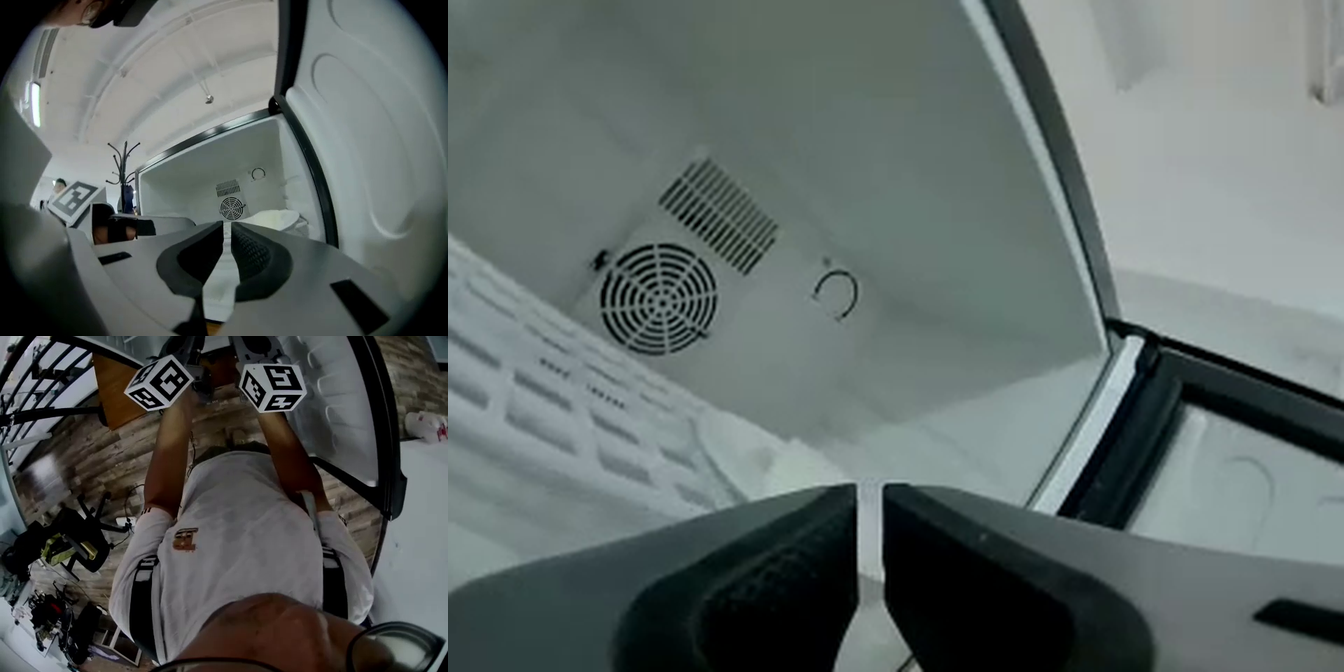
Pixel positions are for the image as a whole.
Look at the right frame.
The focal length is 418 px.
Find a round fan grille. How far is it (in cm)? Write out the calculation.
Location: (651, 303)
Edges: (599, 299), (716, 299)
Size in the image = 716 − 599 = 117 px
Real size ≈ 8.0 cm
Depth = focal length × real size ÷ size in the image = 418 × 8.0 ÷ 117 = 28.6 cm
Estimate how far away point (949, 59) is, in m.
0.143
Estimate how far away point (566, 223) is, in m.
0.223
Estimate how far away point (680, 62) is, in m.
0.238
